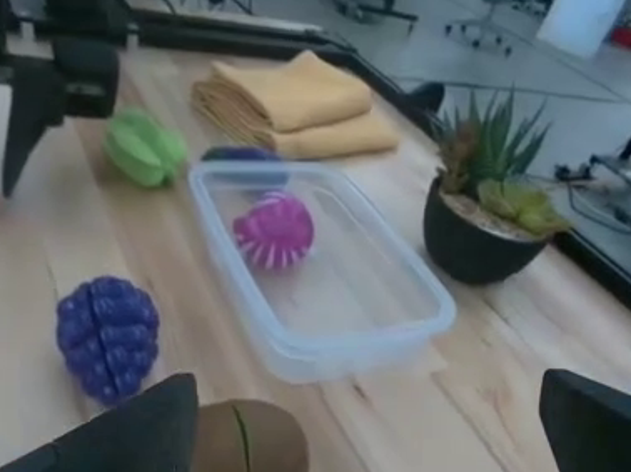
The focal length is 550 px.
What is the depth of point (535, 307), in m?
0.441
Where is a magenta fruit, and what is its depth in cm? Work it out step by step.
Position in the image: (272, 232)
Edges: (254, 205), (299, 261)
Size in the image = sqrt((299 - 254)^2 + (261 - 205)^2) = 72 px
Real size ≈ 4.7 cm
Distance from the camera = focal length * real size / size in the image = 550 * 4.7 / 72 = 35.9 cm
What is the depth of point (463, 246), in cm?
40.6
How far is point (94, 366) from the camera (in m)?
0.250
